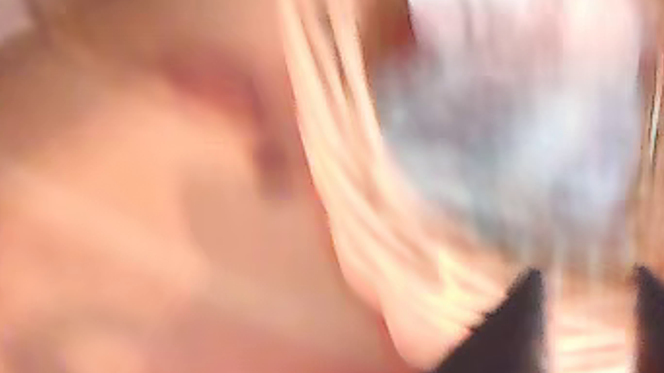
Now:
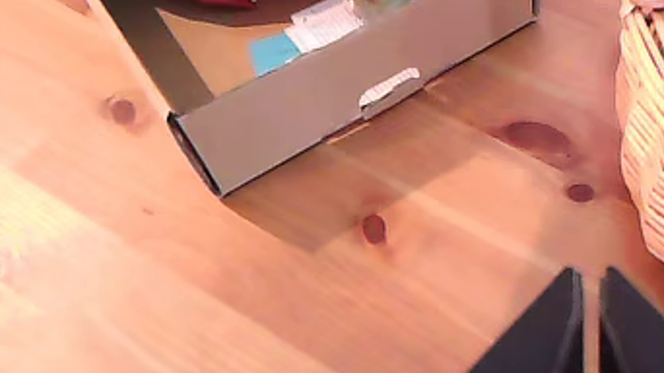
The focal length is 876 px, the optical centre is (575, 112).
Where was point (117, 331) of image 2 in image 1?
out of view
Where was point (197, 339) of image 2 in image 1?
out of view
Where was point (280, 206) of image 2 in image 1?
out of view
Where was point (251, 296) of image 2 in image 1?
out of view
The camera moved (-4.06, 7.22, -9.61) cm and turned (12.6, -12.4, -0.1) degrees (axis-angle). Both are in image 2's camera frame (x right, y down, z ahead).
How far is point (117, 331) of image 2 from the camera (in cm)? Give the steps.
Match in image 1: out of view, so can't triangulate
Depth ≈ 39.6 cm
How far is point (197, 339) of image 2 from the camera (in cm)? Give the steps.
Match in image 1: out of view, so can't triangulate
Depth ≈ 39.3 cm
